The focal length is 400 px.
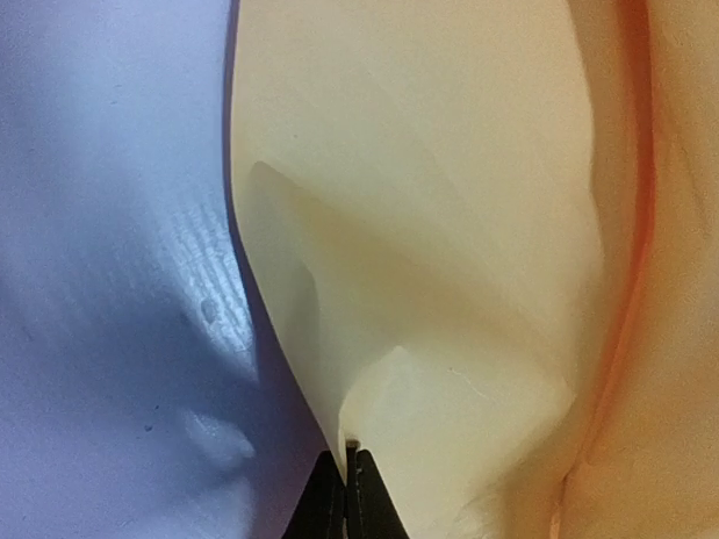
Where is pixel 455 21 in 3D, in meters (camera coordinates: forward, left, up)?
(0.098, -0.029, 0.073)

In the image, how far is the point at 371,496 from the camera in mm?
70

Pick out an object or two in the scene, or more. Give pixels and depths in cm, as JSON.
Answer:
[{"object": "pale yellow paper", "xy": [452, 223], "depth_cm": 11.1}]

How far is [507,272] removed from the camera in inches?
5.01

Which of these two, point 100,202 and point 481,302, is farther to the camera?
point 481,302

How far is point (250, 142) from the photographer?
7.5cm

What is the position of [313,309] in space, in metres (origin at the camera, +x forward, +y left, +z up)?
(0.092, 0.011, -0.009)

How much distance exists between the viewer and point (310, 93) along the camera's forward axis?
8.0 centimetres

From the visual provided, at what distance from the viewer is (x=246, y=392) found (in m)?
0.086

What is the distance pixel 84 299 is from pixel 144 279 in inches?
0.50

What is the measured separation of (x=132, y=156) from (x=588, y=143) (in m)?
0.163

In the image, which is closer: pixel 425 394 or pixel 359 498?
pixel 359 498

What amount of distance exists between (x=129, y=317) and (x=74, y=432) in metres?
0.030

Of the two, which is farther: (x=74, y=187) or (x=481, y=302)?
(x=481, y=302)

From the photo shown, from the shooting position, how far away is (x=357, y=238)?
0.095 m

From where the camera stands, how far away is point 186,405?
7.8cm

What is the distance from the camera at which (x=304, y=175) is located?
0.084 metres

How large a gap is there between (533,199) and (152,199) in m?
0.119
